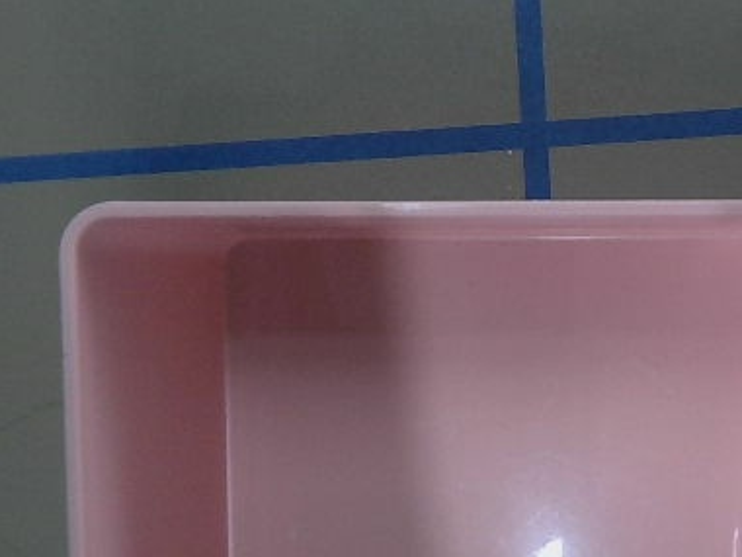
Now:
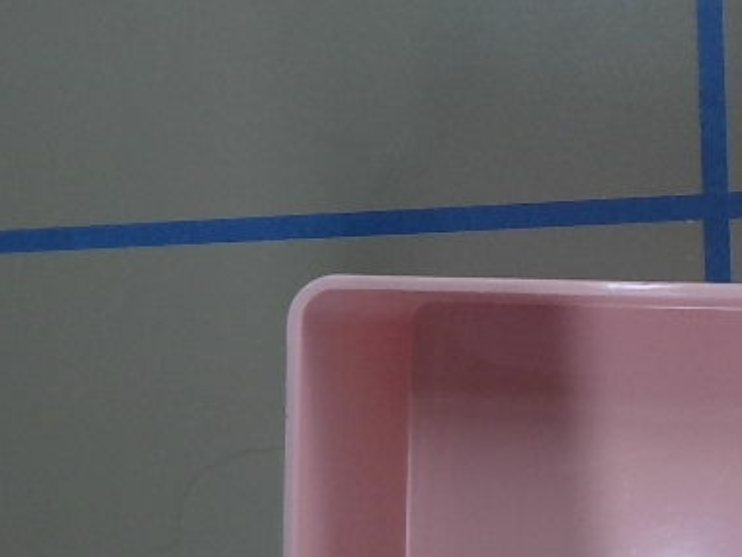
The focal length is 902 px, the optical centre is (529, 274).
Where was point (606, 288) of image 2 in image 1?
[399, 208]
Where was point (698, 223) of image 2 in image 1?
[517, 153]
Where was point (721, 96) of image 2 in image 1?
[537, 23]
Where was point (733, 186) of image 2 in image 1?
[551, 115]
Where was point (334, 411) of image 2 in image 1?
[125, 350]
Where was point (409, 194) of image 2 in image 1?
[216, 127]
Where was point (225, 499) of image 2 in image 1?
[29, 456]
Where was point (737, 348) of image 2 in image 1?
[558, 278]
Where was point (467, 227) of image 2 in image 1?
[280, 161]
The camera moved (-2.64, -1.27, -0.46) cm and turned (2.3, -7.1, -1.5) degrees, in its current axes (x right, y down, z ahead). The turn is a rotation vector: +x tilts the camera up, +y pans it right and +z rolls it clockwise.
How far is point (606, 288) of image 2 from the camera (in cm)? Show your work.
In image 1: (399, 208)
Lens distortion: small
Without the rotation = (399, 208) rotated by (-2.3, 7.1, 1.5) degrees = (513, 243)
Parallax in x = 513 - 606 = -93 px
Pixels from centre = 513 - 529 = -16 px
Depth = (focal length * move right - pixels from centre * move ahead) / parallax = (902 * (-2.64) - (-16) * (-0.46)) / (-93) = (-2381.28 - 7.36) / (-93) = -2388.64 / (-93) = 25.7 cm
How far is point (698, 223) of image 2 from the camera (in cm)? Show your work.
In image 1: (517, 153)
Lens distortion: small
Without the rotation = (517, 153) rotated by (-2.3, 7.1, 1.5) degrees = (632, 190)
Parallax in x = 632 - 698 = -66 px
Pixels from centre = 632 - 529 = 103 px
Depth = (focal length * move right - pixels from centre * move ahead) / parallax = (902 * (-2.64) - 103 * (-0.46)) / (-66) = (-2381.28 - (-47.38)) / (-66) = -2333.9 / (-66) = 35.4 cm
